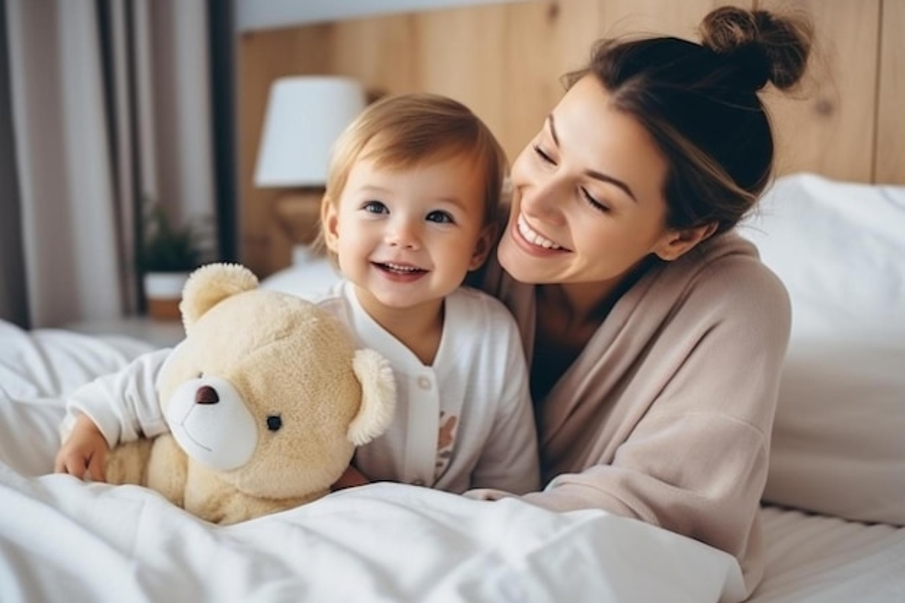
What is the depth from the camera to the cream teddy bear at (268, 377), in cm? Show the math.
Opposite edges: (310, 302), (210, 521)
Real span parallel to the image plane ≈ 23.1 cm
Span in pixels = sqrt((310 - 210)^2 + (521 - 302)^2) = 241 px
Focal length ≈ 930 px
Depth = focal length * real span / span in pixels = 930 * 23.1 / 241 = 89.1 cm
